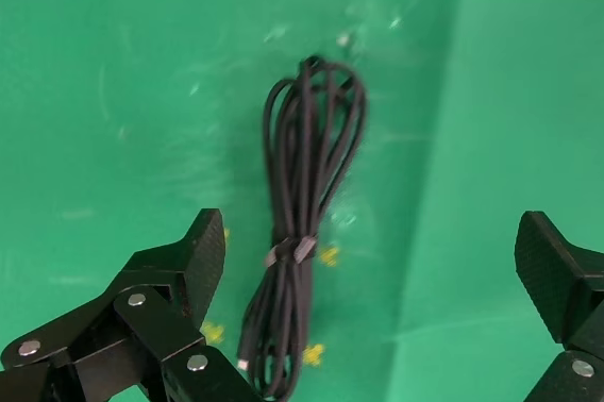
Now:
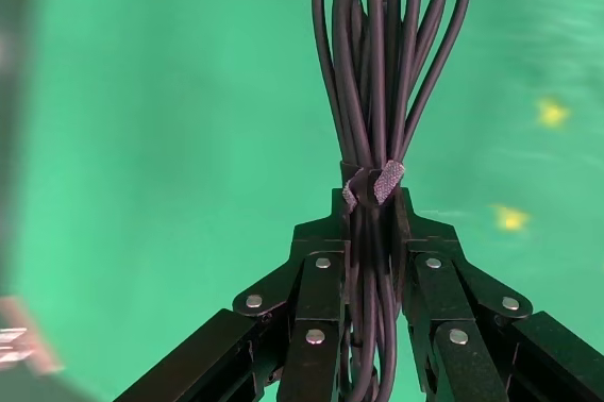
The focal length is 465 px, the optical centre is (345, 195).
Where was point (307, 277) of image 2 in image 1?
on the gripper
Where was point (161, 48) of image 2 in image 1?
out of view
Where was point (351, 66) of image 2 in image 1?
moved
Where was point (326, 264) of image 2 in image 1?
on the gripper
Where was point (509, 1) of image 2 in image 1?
[163, 148]
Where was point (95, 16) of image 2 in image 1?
out of view
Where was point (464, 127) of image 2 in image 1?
hidden
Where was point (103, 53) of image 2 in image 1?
out of view
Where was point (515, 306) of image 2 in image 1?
on the gripper
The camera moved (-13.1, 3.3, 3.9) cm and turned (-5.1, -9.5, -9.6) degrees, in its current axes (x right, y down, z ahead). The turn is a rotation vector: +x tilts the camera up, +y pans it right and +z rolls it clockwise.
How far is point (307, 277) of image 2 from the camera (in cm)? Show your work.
In image 1: it moves with the camera, so can't triangulate
Depth: about 11.5 cm
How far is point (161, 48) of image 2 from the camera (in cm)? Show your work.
In image 1: out of view, so can't triangulate
Depth: about 28.8 cm
